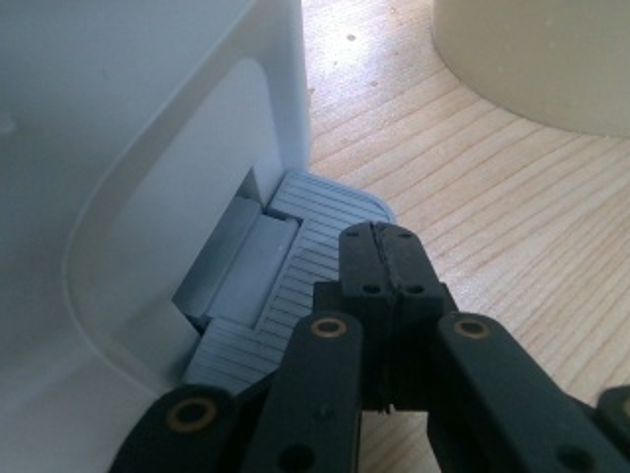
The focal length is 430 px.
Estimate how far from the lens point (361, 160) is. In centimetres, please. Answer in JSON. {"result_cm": 15.6}
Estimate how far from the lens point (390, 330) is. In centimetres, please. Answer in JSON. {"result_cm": 7.7}
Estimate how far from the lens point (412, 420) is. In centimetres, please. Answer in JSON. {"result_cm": 10.7}
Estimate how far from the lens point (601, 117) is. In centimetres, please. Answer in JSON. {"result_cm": 14.8}
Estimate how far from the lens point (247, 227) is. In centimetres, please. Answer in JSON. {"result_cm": 12.6}
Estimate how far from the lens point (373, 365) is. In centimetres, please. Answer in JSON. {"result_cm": 7.9}
